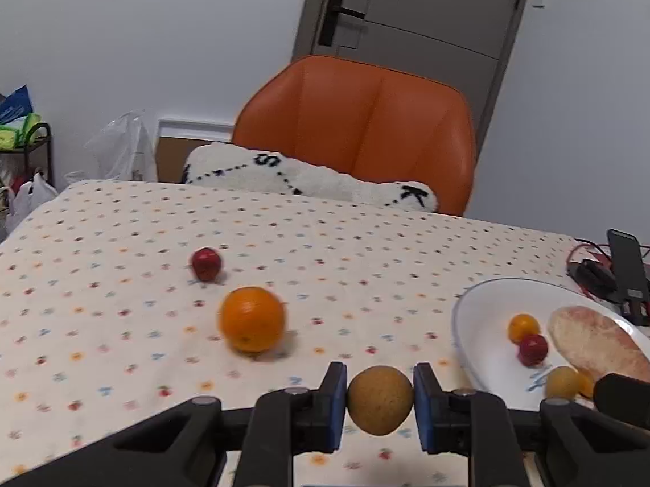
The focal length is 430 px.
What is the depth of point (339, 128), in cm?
81.9
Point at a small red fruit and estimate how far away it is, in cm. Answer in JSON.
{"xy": [206, 264], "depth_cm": 30.6}
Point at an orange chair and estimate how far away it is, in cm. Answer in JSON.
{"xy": [358, 120], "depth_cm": 81.9}
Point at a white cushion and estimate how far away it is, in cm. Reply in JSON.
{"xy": [307, 177], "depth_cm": 74.1}
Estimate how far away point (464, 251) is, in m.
0.482
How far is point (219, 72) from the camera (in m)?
1.425
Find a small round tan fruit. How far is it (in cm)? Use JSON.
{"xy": [378, 393], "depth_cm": 13.4}
